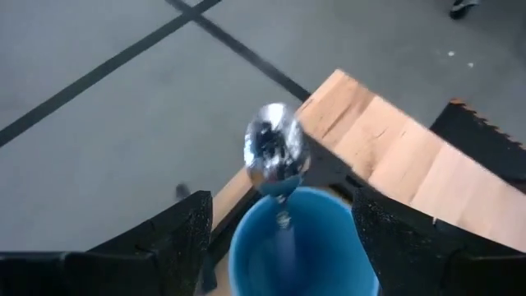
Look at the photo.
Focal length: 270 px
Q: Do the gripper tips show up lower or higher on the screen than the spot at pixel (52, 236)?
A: higher
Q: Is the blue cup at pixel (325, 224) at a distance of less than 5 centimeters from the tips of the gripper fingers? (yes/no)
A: no
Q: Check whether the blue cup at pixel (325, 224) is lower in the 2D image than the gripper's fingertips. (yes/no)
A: yes
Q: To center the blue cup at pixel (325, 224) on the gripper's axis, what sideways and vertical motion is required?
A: 3.2 centimeters to the right; 5.0 centimeters down
